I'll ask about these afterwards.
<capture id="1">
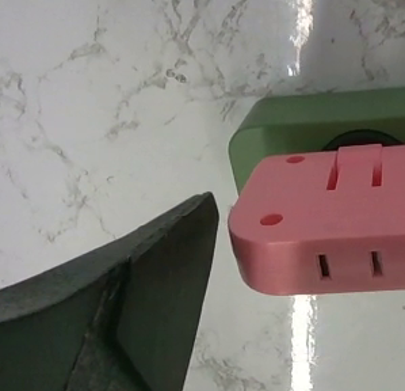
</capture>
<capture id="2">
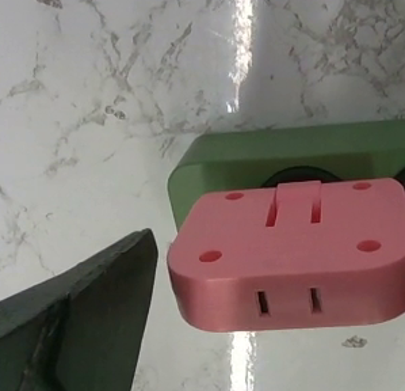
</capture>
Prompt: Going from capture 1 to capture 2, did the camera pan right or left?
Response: Right.

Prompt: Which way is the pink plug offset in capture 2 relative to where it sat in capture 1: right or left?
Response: Left.

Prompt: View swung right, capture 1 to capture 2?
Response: Yes.

